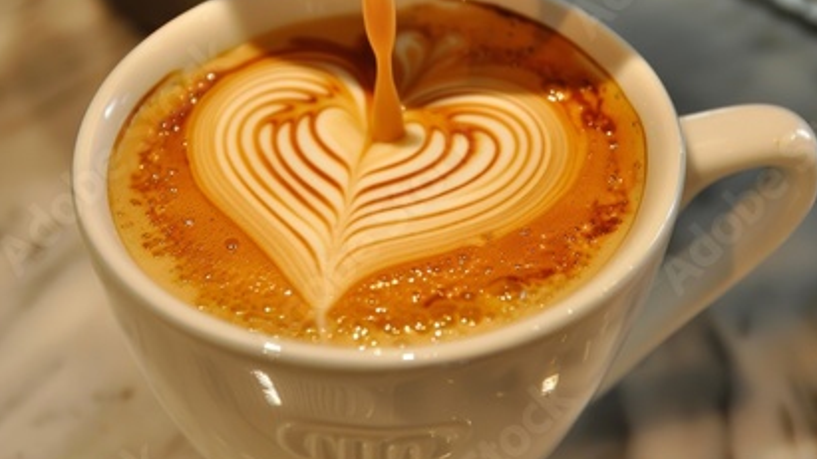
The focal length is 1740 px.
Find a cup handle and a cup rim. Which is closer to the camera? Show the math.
Cup handle: pixel (736, 219), depth ≈ 29.3 cm
Cup rim: pixel (406, 356), depth ≈ 24.2 cm
Comparison: 24.2 < 29.3
Closer to the camera: cup rim
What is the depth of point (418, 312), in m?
0.256
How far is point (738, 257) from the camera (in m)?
0.293
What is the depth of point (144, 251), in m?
0.266
